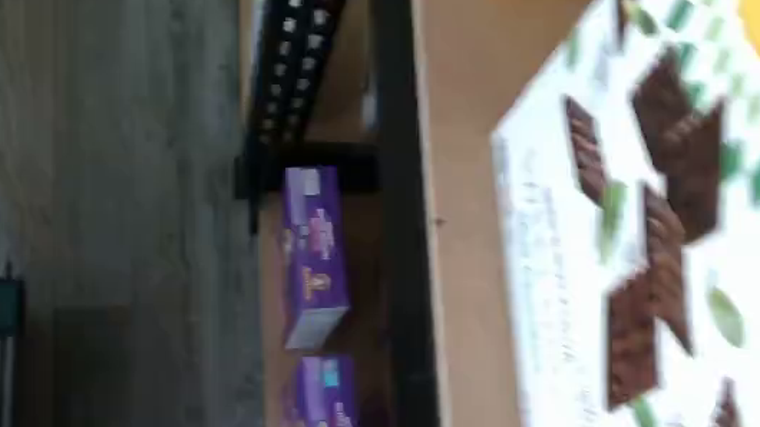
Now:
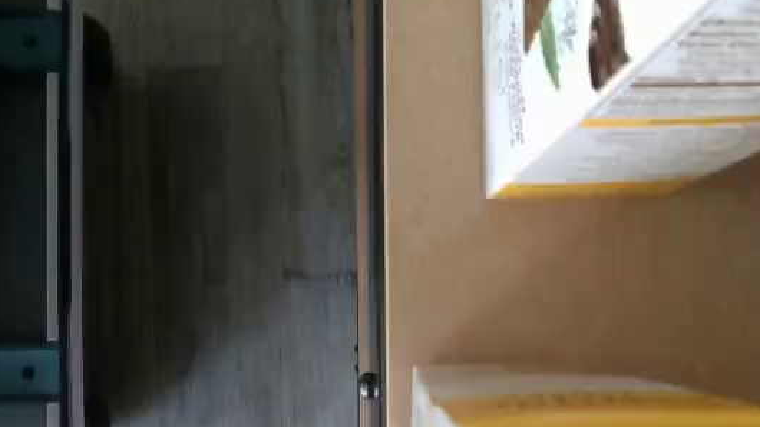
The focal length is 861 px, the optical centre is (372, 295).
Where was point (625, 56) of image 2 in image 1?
out of view
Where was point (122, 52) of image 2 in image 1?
[29, 294]
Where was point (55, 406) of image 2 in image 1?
out of view
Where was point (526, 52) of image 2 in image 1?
[609, 412]
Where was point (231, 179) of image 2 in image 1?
[137, 415]
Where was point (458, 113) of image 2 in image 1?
out of view
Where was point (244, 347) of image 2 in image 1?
out of view
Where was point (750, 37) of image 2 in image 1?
out of view
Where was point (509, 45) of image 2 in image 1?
[582, 399]
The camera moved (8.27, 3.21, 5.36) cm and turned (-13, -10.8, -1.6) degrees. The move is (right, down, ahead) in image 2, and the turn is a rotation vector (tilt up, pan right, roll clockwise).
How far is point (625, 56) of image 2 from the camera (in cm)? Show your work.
Match in image 1: out of view, so can't triangulate
Depth ≈ 12.2 cm
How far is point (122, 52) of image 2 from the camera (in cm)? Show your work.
Match in image 1: (29, 294)
Lens distortion: small
Without the rotation = (29, 294) rotated by (13, 10.8, 1.6) degrees = (203, 93)
Parallax in x = 203 - 122 = 81 px
Pixels from centre = 203 - 372 = -169 px
Depth = (focal length * move right - pixels from centre * move ahead) / parallax = (861 * 8.27 - (-169) * 5.36) / 81 = (7120.47 - (-905.84)) / 81 = 8026.31 / 81 = 99.1 cm
